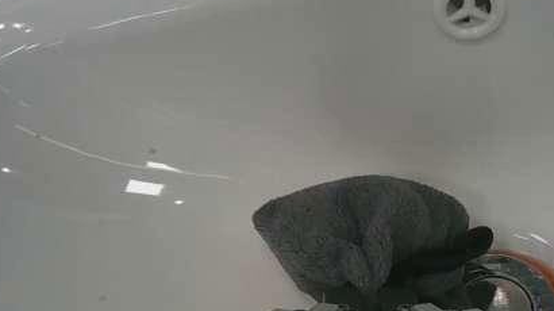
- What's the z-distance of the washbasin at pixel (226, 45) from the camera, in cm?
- Approximately 24.6 centimeters.
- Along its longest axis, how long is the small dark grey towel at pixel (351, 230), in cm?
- Best guess, 10.2 centimeters.
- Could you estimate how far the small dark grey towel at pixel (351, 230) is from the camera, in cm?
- Roughly 21.6 centimeters from the viewpoint.
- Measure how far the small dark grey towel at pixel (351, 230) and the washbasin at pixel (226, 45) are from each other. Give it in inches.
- Just about 4.1 inches.
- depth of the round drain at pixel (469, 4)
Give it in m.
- I'd estimate 0.212 meters.
